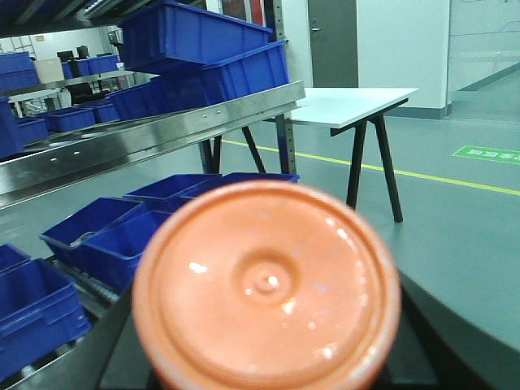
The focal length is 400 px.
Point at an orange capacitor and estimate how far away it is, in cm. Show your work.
Position in the image: (266, 284)
Edges: (134, 285), (399, 285)
Apparent size = 399 − 134 = 265 px
Real size ≈ 5.5 cm
Depth = focal length × real size / apparent size = 400 × 5.5 / 265 = 8.3 cm
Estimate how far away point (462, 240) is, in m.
1.83
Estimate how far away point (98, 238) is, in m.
1.48
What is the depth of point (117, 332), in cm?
8.6
